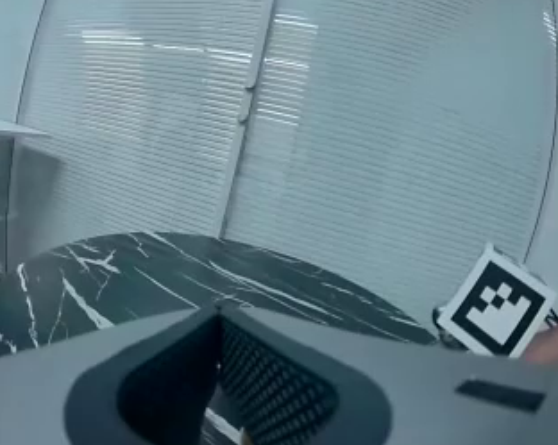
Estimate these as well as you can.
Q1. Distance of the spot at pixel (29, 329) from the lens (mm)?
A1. 237

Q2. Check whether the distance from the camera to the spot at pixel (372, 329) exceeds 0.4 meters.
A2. yes

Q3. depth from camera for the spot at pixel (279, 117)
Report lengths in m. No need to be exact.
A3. 0.81

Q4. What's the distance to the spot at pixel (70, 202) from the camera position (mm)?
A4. 921

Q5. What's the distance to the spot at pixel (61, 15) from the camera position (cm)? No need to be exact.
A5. 72

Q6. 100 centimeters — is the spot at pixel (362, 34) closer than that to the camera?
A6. yes

